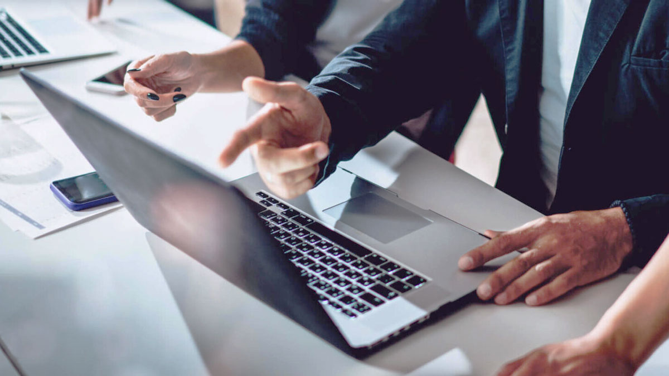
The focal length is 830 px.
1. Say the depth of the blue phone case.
Around 92.7 centimeters
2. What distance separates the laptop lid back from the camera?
Around 73.4 centimeters
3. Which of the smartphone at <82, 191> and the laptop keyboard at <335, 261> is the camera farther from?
The smartphone
